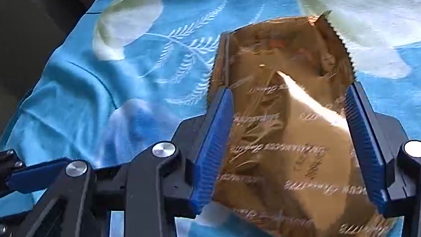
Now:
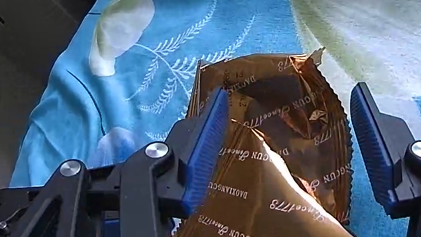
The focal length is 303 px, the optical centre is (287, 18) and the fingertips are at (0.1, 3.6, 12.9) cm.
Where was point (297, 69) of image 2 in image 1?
[312, 23]
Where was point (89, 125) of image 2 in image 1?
[98, 104]
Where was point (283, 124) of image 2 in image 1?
[301, 65]
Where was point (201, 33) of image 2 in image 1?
[216, 19]
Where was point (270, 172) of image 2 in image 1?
[296, 96]
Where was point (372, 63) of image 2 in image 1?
[363, 28]
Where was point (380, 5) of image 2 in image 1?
out of view
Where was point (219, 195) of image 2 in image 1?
[251, 125]
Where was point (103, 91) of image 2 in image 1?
[114, 73]
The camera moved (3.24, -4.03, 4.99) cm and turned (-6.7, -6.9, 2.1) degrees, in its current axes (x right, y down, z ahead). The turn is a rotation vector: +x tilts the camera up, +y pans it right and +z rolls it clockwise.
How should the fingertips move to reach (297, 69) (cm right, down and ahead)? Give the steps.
In image 1: (312, 23)
Lens distortion: small
With the camera's turn undone = (312, 23) rotated by (6.7, 6.9, -2.1) degrees = (349, -14)
Disparity in y = -14 - 69 = -83 px
Pixels from centre = -14 - 18 = -32 px
Depth = (focal length · move down - pixels from centre · move ahead) / disparity = (303 · (-4.03) - (-32) · 4.99) / (-83) = (-1221.09 - (-159.68)) / (-83) = -1061.41 / (-83) = 12.8 cm
Right of the camera = (x - centre x) · depth / focal length = (297 - 287) · 12.8 / 303 = 0.4 cm
Down from the camera = (y - centre y) · depth / focal length = (69 - 18) · 12.8 / 303 = 2.2 cm
From the fingertips = (right, down, depth) - fingertips = (0.4, 2.2, 12.8) - (0.1, 3.6, 12.9) = (0.3, -1.4, -0.1) cm
Between the fingers? maybe
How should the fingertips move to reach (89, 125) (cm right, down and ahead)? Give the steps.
In image 1: (98, 104)
Lens distortion: too large to triangulate
Estimated depth ≈ 22.4 cm
Right of the camera ≈ -18.2 cm
Down from the camera ≈ 9.8 cm
From the fingertips = (right, down, depth) - fingertips = (-18.2, 9.8, 22.4) - (0.1, 3.6, 12.9) = (-18.3, 6.2, 9.5) cm
Between the fingers? no
